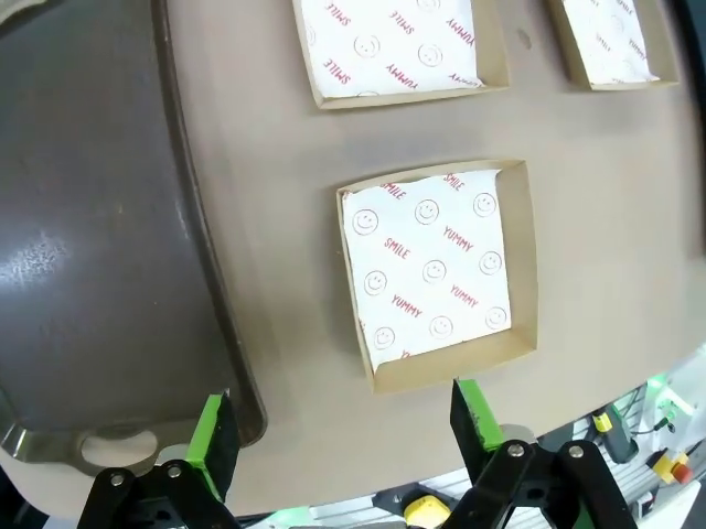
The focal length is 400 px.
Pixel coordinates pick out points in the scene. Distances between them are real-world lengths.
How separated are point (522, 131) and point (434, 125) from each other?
72mm

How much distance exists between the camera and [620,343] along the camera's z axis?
12.96 inches

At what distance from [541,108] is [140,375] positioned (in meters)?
0.37

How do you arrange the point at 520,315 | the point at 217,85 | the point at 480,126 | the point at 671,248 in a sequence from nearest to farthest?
the point at 217,85, the point at 480,126, the point at 520,315, the point at 671,248

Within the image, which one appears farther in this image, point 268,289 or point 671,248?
point 671,248

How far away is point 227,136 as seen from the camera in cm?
24.4

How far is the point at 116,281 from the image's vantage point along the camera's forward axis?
250 mm

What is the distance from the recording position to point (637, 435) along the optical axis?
1.761 ft

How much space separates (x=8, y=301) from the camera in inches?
9.43

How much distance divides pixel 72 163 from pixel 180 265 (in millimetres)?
112

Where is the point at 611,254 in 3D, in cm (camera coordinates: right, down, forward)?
(23.1, -1.4, 30.4)

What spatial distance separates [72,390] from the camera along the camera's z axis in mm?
263

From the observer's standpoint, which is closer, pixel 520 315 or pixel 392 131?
pixel 392 131

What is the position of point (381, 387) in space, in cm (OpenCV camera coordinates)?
(2.0, 8.3, 27.2)

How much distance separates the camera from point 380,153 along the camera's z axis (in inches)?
10.23

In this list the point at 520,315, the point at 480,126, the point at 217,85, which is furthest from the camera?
the point at 520,315

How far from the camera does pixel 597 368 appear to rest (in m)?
0.33

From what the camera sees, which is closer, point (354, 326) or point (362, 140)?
point (362, 140)

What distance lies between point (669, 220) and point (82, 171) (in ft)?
1.68

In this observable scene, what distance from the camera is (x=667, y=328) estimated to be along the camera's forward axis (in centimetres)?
33.9

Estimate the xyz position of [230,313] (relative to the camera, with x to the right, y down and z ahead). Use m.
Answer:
(-0.082, 0.029, 0.258)

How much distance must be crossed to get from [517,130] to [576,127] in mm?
59

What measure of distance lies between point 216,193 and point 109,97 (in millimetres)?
107
